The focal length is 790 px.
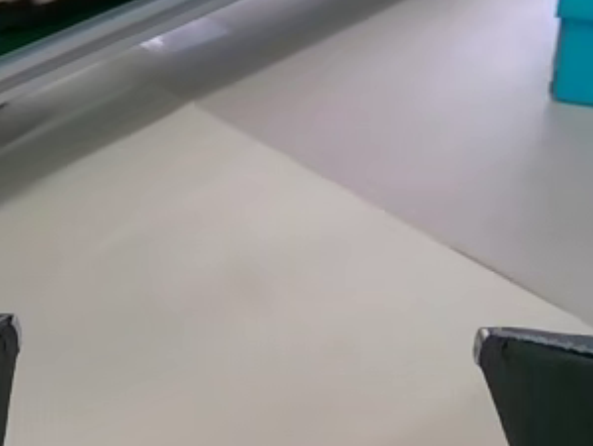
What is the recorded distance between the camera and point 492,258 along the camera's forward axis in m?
0.351

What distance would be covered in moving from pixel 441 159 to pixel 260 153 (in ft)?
0.311

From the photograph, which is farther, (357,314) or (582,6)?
(582,6)

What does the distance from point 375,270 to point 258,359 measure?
7.3cm

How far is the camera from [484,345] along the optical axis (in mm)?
109

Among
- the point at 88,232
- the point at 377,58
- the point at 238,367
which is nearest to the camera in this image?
the point at 238,367

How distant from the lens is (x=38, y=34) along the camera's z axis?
1.402 ft

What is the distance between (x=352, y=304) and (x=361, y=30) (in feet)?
0.919

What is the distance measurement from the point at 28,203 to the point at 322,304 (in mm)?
181

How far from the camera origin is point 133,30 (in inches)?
17.69

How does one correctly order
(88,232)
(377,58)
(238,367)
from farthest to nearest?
1. (377,58)
2. (88,232)
3. (238,367)

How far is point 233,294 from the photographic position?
340 mm

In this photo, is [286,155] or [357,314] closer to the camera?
[357,314]

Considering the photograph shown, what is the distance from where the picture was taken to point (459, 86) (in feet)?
1.587

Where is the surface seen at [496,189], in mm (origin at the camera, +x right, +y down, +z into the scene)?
(94, -15, 395)

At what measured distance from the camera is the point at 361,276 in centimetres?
34.6

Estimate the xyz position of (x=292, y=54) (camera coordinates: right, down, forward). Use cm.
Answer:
(-0.4, -11.0, 53.6)

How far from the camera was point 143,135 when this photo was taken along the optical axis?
465mm

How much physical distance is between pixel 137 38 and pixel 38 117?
0.089 meters

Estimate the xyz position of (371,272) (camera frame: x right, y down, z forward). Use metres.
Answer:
(0.032, 0.022, 0.347)

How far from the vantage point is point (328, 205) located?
39.4 cm
